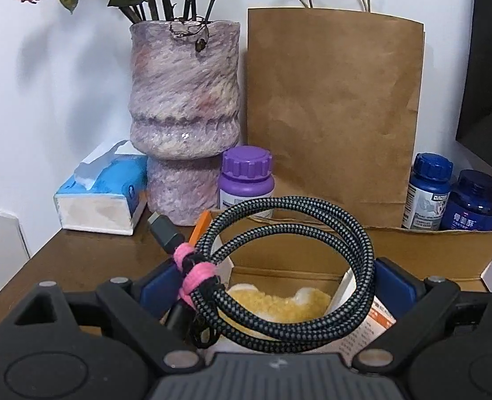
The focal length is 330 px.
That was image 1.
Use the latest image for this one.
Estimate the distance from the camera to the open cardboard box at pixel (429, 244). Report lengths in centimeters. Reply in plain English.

Depth: 29.6 centimeters.

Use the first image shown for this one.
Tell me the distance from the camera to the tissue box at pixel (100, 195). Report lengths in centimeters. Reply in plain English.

Close to 36.4 centimeters.

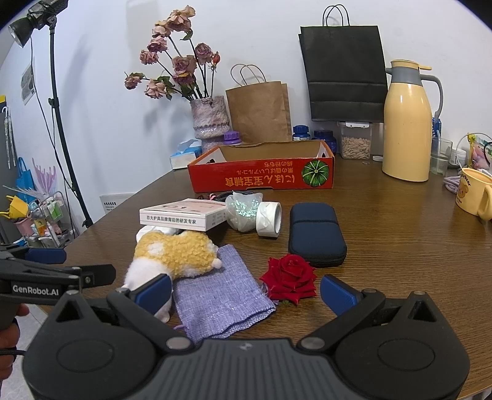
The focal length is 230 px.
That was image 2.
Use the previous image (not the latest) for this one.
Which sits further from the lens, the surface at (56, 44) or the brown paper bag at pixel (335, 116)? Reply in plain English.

The surface at (56, 44), I'd say.

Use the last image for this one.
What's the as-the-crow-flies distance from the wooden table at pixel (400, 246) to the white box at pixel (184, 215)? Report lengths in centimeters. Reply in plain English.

Looks like 30.1 centimeters.

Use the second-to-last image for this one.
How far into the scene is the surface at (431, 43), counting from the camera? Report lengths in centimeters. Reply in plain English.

I'd estimate 34.8 centimeters.

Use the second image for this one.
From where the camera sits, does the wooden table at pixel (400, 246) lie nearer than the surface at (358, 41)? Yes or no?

Yes.

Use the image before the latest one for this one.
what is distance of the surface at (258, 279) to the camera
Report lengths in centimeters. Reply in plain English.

That's 32.8 centimeters.

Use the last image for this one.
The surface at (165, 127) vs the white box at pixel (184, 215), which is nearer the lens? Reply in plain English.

That's the white box at pixel (184, 215).

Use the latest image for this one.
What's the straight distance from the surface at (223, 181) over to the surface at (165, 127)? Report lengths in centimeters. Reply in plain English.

I get 61.2 centimeters.

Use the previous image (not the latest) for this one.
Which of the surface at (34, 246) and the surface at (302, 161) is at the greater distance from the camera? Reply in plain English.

The surface at (34, 246) is the farther one.

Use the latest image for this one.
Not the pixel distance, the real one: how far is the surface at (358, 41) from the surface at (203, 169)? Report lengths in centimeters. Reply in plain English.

It's about 61.3 centimeters.

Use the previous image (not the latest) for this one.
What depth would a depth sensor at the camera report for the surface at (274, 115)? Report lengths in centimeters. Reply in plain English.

38.1 centimeters.

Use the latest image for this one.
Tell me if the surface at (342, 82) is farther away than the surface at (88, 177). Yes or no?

No.

